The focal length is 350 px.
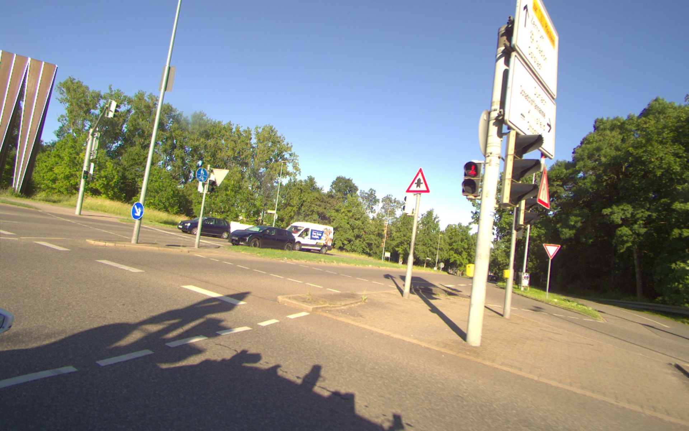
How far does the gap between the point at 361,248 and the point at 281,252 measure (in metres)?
56.3

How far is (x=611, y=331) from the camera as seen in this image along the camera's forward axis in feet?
35.8

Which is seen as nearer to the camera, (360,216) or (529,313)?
(529,313)

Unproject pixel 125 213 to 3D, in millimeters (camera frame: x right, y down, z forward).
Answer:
(-20125, -979, 32266)

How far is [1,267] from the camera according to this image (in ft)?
20.6

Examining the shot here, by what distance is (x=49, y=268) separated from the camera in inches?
267

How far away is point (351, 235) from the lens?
7328 cm

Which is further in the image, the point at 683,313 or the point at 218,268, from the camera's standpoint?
the point at 683,313

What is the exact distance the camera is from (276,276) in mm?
10478

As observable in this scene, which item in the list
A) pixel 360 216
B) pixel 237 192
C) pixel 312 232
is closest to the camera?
pixel 312 232

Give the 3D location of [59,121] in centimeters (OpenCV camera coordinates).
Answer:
(-6374, -2206, 7864)

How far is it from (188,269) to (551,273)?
68902 mm

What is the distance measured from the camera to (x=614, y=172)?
24829 millimetres

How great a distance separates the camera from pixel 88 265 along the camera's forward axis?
24.7 feet

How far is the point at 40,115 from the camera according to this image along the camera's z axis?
31.6m

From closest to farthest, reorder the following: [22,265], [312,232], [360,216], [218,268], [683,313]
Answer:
1. [22,265]
2. [218,268]
3. [683,313]
4. [312,232]
5. [360,216]

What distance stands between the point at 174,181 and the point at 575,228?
7605 centimetres

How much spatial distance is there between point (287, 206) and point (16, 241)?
2580 inches

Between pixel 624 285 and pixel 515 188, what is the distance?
99.4 ft

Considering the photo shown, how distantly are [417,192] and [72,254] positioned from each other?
355 inches

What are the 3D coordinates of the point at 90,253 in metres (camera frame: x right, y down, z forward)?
(-6.62, 0.70, 9.16)

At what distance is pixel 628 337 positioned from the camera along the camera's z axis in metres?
9.90

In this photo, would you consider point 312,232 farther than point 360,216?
No
